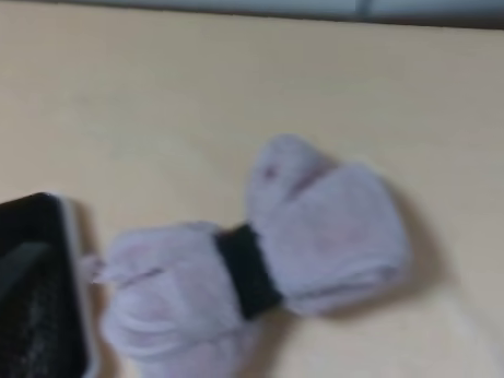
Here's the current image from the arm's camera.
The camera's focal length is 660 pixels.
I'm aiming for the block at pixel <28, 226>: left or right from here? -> left
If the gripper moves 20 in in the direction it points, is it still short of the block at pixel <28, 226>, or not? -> no
